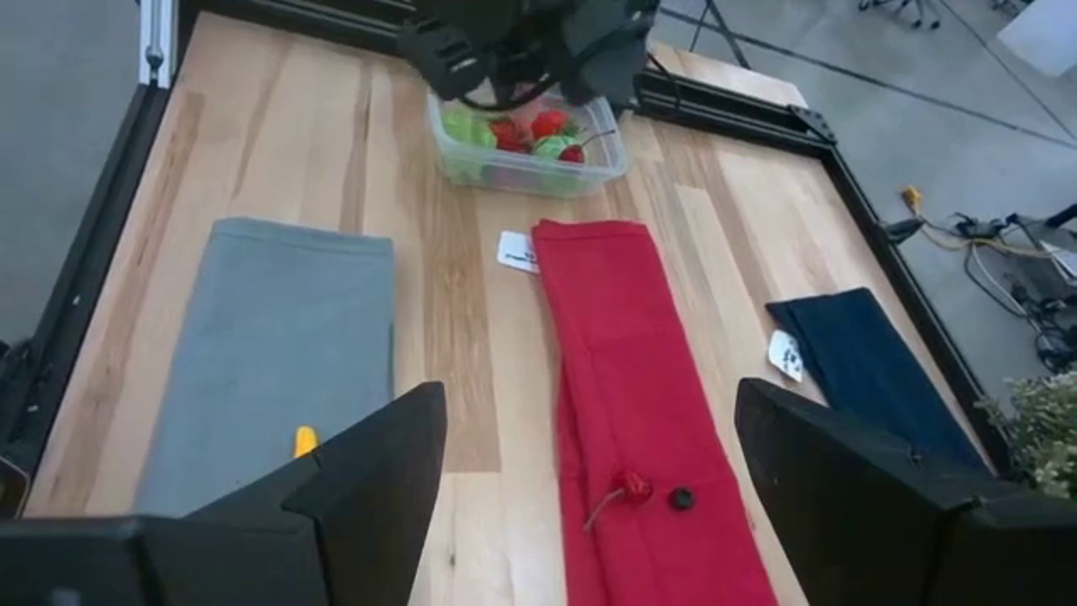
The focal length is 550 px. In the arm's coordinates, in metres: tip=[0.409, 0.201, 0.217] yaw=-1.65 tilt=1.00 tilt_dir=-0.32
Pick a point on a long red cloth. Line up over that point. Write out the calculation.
Long red cloth: at (631, 404)
Where the gripper would land: (404, 568)
Gap right in the picture ≈ 0.144 m
Gap up in the picture ≈ 0.115 m
Picture right, in the arm's axes = (cos(yaw), sin(yaw)) = (cos(-1.65), sin(-1.65)) = (-0.079, -0.997)
Picture up, in the arm's axes = (-sin(yaw), cos(yaw)) = (0.997, -0.079)
Move = gap right × picture right + gap up × picture up = 0.144 × (-0.079, -0.997) + 0.115 × (0.997, -0.079) = (0.103, -0.153) m
Target = tip + move = (0.409, 0.201) + (0.103, -0.153) = (0.512, 0.048) m
Length of the move = √(0.103² + (-0.153)²) = 0.184 m
Lined up before the move (within 0.02 m)? 0.184 ≥ 0.02, so no
